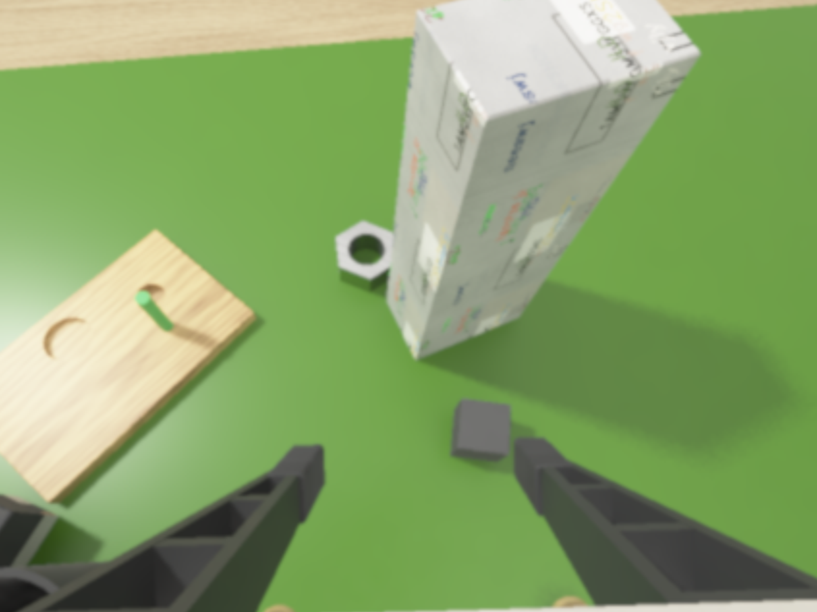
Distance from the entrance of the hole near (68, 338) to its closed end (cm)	0.5
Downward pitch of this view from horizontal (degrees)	65
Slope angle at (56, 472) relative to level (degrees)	0
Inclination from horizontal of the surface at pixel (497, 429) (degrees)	0
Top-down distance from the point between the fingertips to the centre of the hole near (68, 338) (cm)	22.0
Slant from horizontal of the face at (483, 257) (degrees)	90
